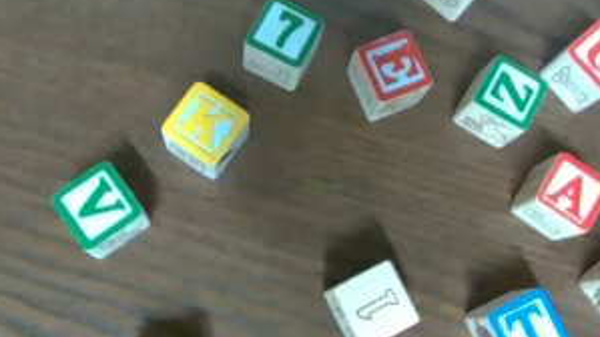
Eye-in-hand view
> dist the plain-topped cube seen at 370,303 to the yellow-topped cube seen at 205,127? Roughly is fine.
About 107 millimeters.
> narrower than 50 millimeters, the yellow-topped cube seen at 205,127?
Yes.
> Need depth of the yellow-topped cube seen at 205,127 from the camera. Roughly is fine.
About 296 millimeters.
